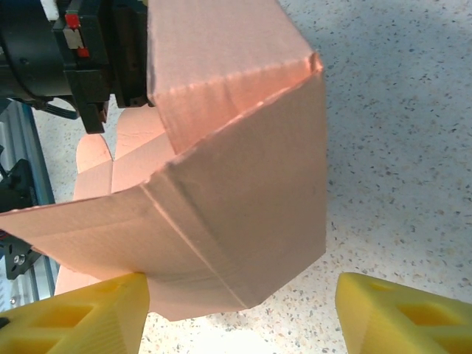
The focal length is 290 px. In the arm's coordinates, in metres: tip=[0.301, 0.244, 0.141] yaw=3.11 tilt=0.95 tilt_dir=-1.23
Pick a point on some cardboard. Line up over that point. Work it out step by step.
Cardboard: at (214, 210)
Going straight down, the gripper lands at: (325, 295)
Gap right in the image ≈ 0.005 m (as if seen from straight overhead; perspective puts the point's pixel left of the landing spot)
Gap up in the image ≈ 0.018 m
Image right, in the arm's axes = (cos(yaw), sin(yaw)) = (cos(3.11), sin(3.11)) = (-1.000, 0.032)
Image up, in the arm's axes = (-sin(yaw), cos(yaw)) = (-0.032, -1.000)
Move = gap right × image right + gap up × image up = 0.005 × (-1.000, 0.032) + 0.018 × (-0.032, -1.000) = (-0.006, -0.018) m
Target = tip + move = (0.301, 0.244) + (-0.006, -0.018) = (0.295, 0.226) m
Length of the move = √((-0.006)² + (-0.018)²) = 0.019 m
Lined up already (within 0.02 m)? 0.019 < 0.02, so yes
